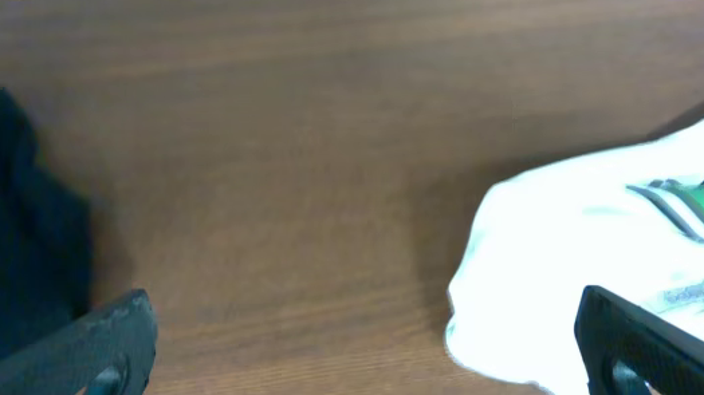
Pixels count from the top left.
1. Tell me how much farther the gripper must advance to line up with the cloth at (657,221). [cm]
The cloth at (657,221) is 16.5 centimeters ahead.
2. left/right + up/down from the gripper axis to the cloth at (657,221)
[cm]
You'd move 18.8 centimeters right and 8.9 centimeters down.
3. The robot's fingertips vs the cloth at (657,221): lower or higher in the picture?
In the picture, the robot's fingertips appear lower than the cloth at (657,221).
